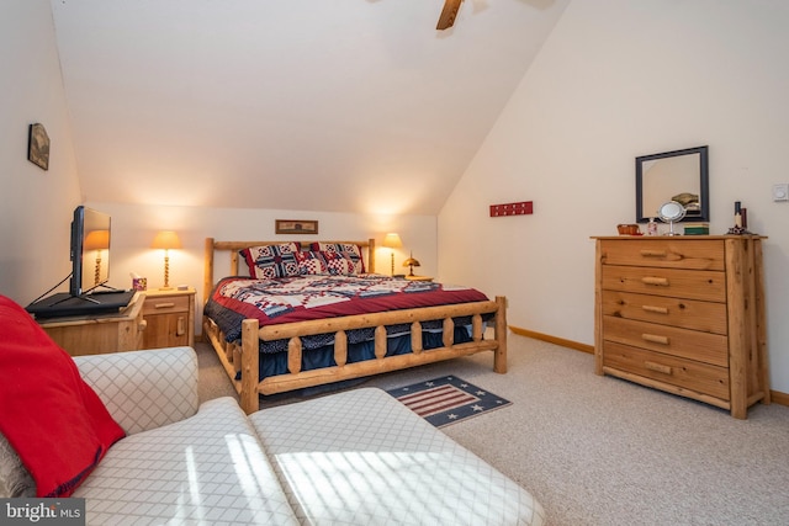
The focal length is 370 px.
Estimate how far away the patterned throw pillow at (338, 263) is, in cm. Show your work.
Opposite edges: (322, 254), (359, 272)
Real size ≈ 45.8 cm
Size in pixels = √((359 - 322)² + (272 - 254)²) = 41 px
Depth = focal length × real size / size in pixels = 370 × 45.8 / 41 = 413.3 cm
